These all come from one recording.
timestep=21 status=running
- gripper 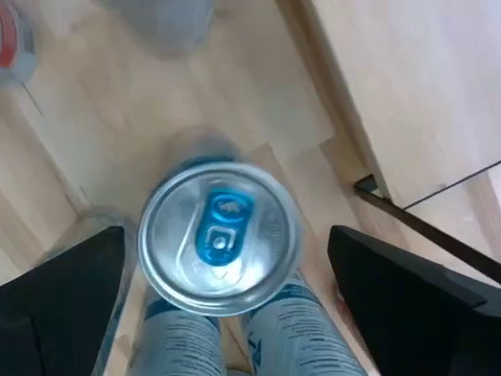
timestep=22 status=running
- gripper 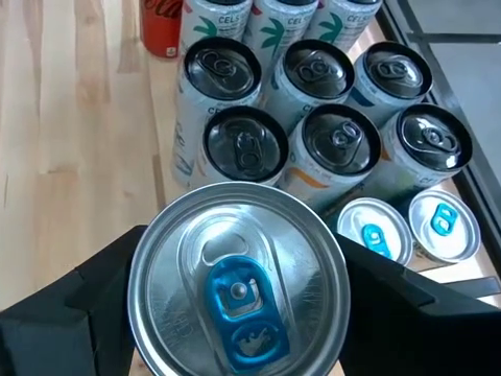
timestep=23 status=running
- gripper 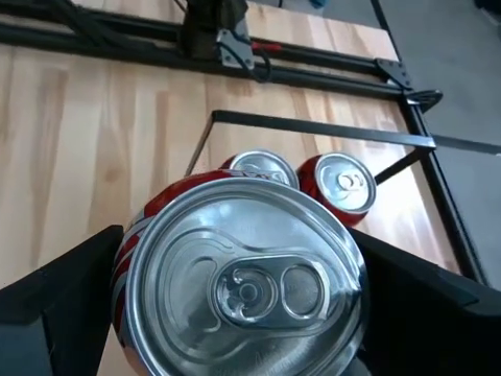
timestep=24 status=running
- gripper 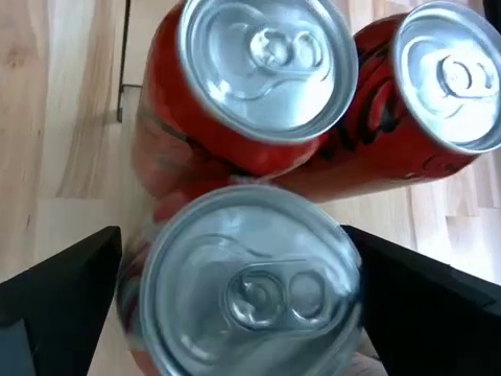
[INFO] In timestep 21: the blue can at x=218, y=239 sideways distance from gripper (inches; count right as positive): -0.2
